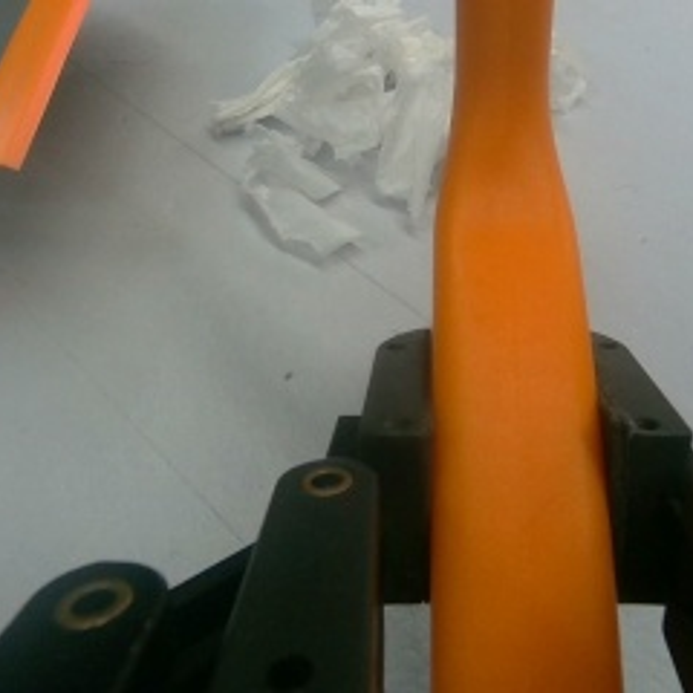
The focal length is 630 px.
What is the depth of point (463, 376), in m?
0.087
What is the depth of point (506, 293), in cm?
9.3
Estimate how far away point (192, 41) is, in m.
0.316
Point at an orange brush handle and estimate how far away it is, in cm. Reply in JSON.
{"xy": [524, 584], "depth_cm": 7.3}
